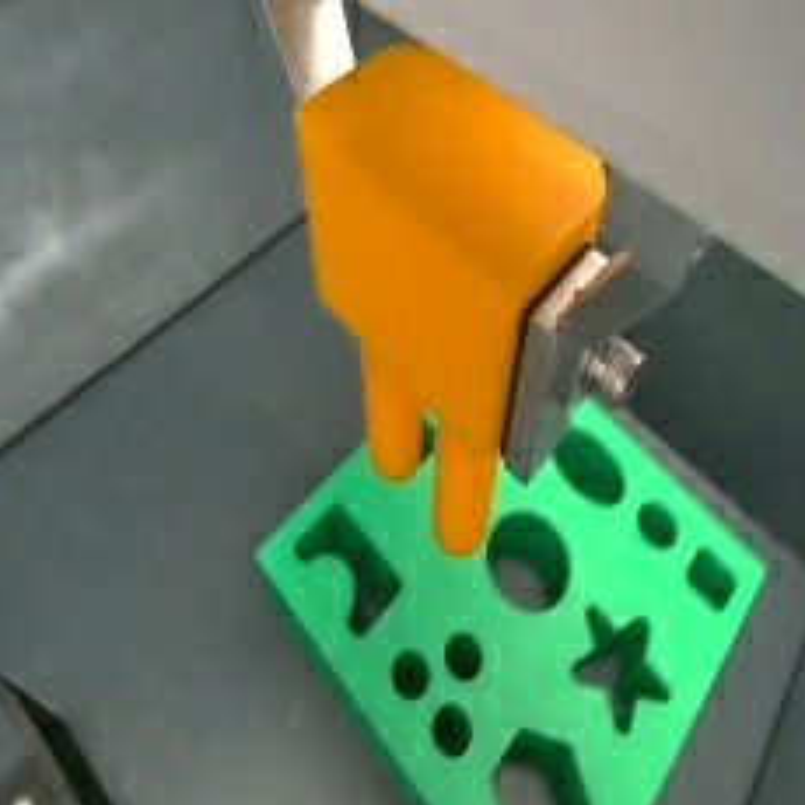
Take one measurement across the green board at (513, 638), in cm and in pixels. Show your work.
Real size ≈ 23.6 cm
Opposite edges: (390, 762), (675, 477)
Size in pixels = sqrt((675 - 390)^2 + (762 - 477)^2) = 403 px
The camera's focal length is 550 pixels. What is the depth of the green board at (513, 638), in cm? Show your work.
Depth = focal length * real size / size in pixels = 550 * 23.6 / 403 = 32.2 cm
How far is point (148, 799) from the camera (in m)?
0.314
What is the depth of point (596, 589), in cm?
33.4
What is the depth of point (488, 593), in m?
0.328
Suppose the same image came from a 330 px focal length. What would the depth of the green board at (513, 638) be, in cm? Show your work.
Depth = focal length * real size / size in pixels = 330 * 23.6 / 403 = 19.3 cm
